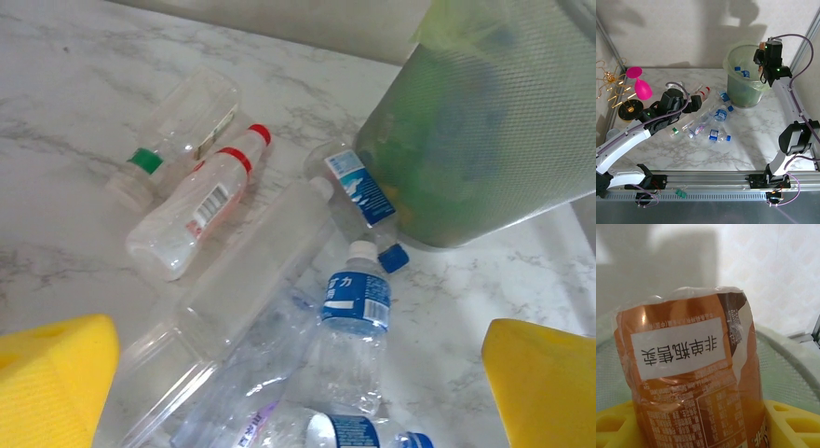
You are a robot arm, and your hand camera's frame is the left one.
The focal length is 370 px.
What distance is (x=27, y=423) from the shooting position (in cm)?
6.5

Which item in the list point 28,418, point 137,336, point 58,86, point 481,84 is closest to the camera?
point 28,418

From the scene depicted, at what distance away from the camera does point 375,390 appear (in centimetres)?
36.7

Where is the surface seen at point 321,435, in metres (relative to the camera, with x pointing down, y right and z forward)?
(0.195, 0.023, 0.332)

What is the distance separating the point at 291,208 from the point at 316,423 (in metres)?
0.204

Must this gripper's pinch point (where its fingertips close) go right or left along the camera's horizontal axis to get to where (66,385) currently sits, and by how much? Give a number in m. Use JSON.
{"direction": "left", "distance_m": 0.049}

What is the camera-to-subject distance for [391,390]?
0.374 m

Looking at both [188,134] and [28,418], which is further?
[188,134]

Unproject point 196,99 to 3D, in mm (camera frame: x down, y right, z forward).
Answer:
(-122, -101, 363)

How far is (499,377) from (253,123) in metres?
0.411

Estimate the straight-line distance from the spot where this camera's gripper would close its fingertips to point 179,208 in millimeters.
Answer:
244

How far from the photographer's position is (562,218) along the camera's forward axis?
60.5cm

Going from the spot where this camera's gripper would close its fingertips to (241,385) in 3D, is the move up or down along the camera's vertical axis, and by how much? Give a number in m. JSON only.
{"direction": "down", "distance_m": 0.116}

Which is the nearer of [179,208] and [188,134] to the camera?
[179,208]

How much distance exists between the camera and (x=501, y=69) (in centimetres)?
26.5

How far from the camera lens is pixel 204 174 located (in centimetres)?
34.1

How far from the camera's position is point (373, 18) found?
0.552 meters

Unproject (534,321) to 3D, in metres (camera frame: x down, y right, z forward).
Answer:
(0.133, 0.319, 0.486)

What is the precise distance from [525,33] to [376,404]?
33.8 centimetres

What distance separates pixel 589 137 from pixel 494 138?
0.061 meters

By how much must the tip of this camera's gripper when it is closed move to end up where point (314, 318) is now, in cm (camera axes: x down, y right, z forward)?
(6.9, 1.7, 28.1)

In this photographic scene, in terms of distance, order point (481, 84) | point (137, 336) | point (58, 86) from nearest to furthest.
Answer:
point (481, 84) → point (137, 336) → point (58, 86)

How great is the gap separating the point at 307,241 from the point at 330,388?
14.5cm

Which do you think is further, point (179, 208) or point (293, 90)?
point (293, 90)

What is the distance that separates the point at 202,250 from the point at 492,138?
280 mm

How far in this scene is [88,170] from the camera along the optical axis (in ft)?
1.165

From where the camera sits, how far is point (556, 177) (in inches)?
11.59
